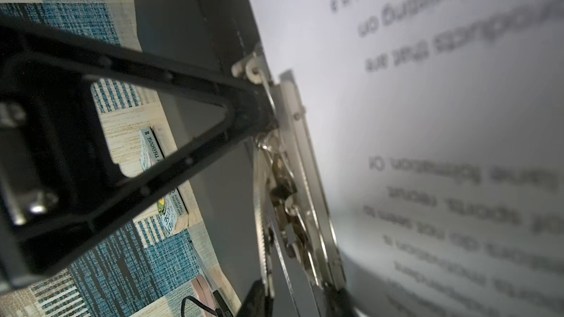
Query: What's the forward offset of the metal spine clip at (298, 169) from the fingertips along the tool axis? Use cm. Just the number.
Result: 1.5
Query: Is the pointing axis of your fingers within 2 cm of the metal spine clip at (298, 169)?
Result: Nope
